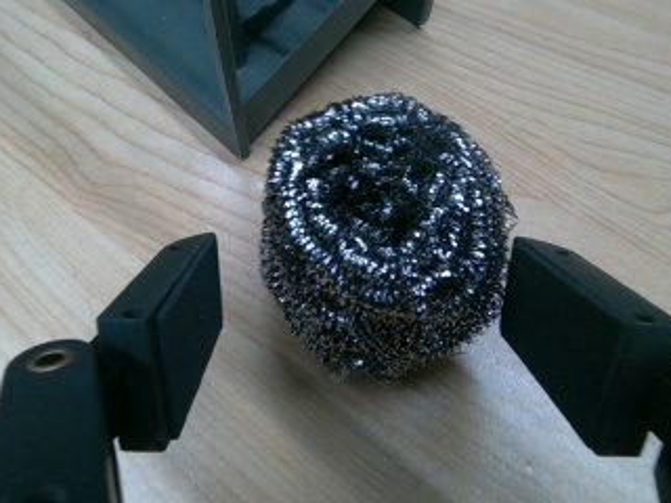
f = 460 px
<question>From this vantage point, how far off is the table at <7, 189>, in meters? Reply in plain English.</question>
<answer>I'd estimate 0.144 metres.</answer>
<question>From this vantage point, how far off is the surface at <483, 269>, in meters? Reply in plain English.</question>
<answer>I'd estimate 0.076 metres.</answer>
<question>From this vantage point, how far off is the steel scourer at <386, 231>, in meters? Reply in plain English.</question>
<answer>I'd estimate 0.076 metres.</answer>
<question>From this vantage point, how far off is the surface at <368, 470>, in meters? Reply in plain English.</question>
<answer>I'd estimate 0.109 metres.</answer>
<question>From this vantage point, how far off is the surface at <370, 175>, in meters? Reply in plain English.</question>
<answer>I'd estimate 0.081 metres.</answer>
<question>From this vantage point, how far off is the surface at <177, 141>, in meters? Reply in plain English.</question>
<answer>I'd estimate 0.152 metres.</answer>
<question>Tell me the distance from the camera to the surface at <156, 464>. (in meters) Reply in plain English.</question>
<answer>Depth: 0.109 metres.</answer>
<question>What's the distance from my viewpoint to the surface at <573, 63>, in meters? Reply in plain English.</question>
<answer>I'd say 0.170 metres.</answer>
